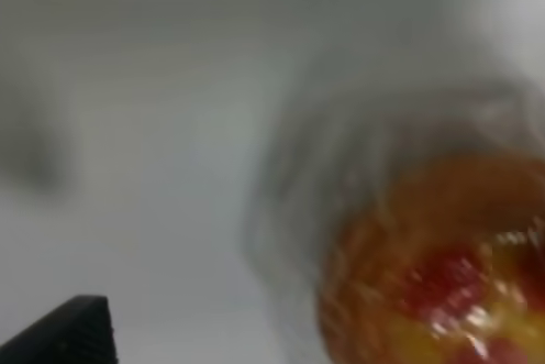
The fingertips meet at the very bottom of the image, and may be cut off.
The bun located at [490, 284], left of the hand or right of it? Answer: right
